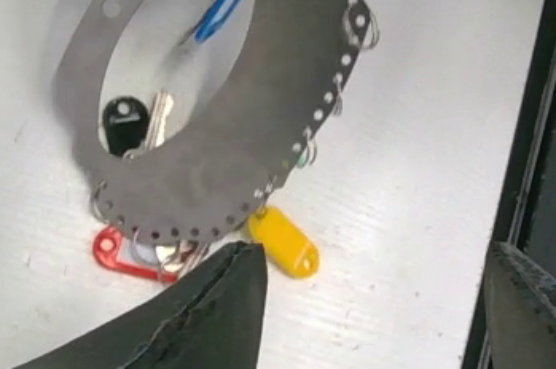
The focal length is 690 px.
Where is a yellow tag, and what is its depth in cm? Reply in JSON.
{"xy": [293, 253], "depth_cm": 37.1}
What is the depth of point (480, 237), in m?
0.43
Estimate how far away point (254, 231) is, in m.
0.36
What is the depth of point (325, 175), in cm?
39.4
